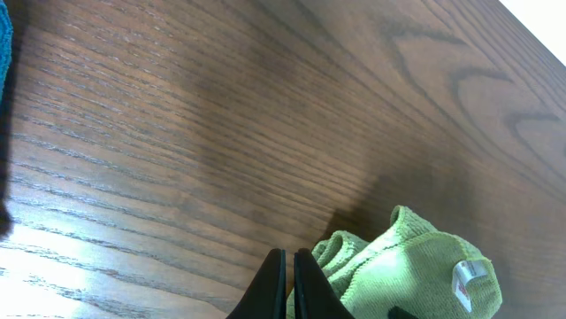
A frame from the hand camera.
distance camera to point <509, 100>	0.312 meters
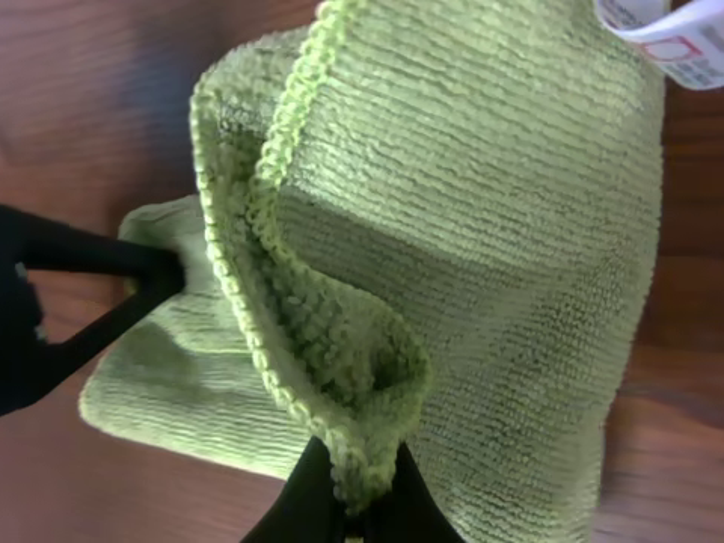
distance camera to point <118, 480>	0.221 meters
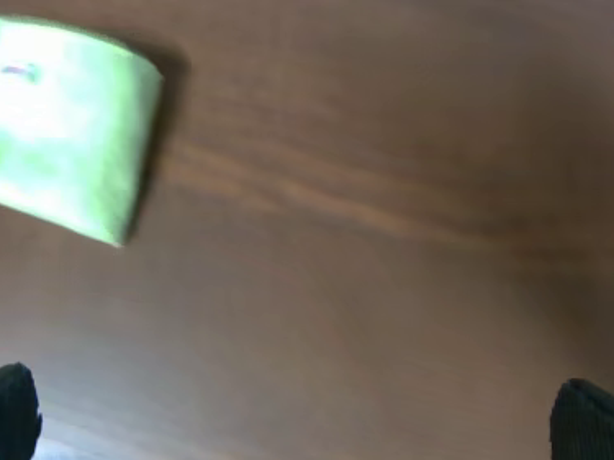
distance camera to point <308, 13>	0.415 meters
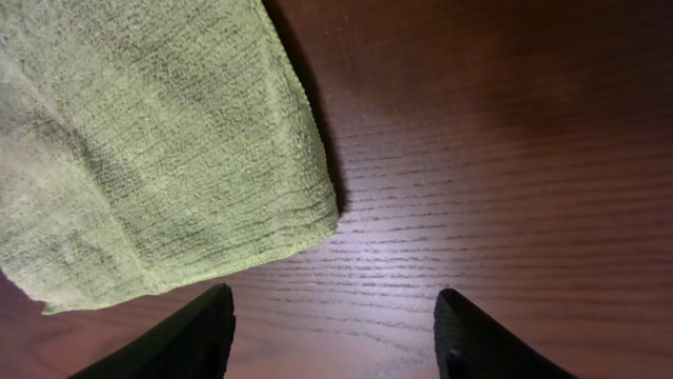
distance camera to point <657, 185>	0.120 meters
